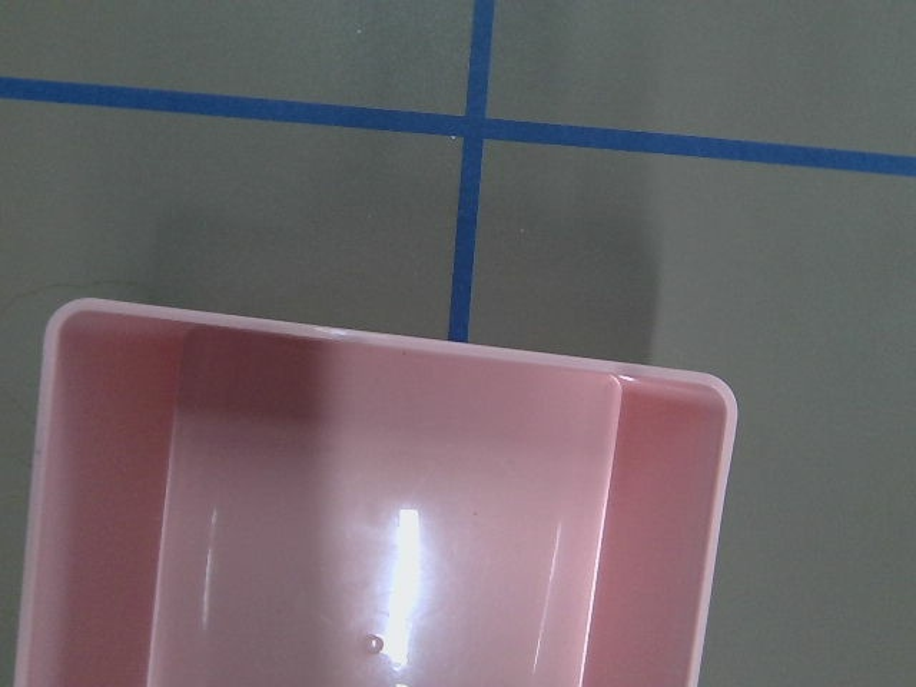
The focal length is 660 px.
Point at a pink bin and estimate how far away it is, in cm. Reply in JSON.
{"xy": [278, 504], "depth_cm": 33.2}
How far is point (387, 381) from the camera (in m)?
0.33
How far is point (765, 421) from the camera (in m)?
0.34
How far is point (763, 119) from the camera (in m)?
0.34
